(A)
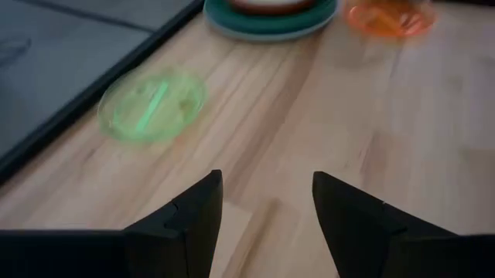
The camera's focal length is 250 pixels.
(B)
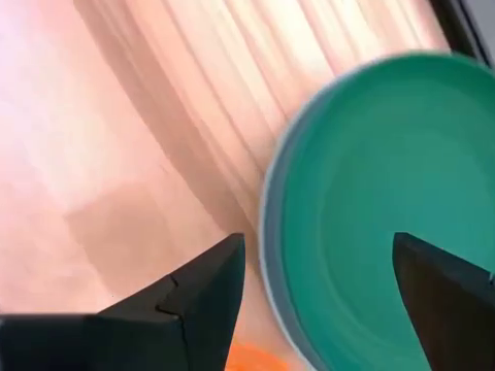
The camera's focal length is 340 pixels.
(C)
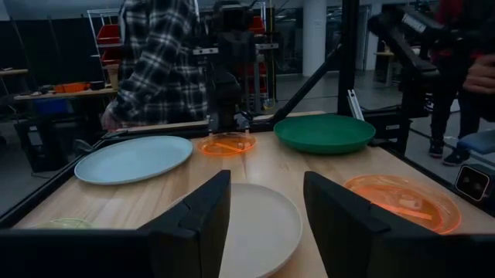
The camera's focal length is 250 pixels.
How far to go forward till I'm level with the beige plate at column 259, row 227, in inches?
Something like 8.0 inches.
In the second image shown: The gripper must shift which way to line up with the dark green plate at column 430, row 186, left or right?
Easy: right.
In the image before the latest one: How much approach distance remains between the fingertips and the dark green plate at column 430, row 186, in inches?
Something like 5.5 inches.
